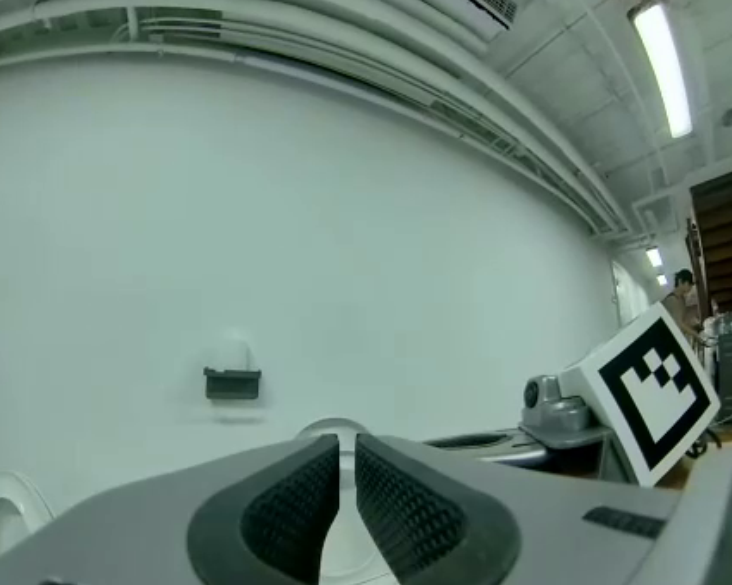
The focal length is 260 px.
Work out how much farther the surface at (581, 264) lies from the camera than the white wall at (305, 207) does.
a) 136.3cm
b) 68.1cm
a

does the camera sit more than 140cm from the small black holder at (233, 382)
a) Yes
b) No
b

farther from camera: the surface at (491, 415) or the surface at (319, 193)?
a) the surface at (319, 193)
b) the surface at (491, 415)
b

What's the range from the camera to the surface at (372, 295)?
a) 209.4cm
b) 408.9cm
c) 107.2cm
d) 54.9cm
c

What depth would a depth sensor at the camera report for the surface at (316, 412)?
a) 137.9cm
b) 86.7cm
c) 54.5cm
b

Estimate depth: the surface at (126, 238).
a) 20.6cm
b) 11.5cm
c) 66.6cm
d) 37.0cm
c

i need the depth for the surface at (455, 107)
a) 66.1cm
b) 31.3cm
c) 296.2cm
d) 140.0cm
d

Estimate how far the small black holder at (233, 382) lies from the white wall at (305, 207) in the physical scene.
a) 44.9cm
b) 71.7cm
b

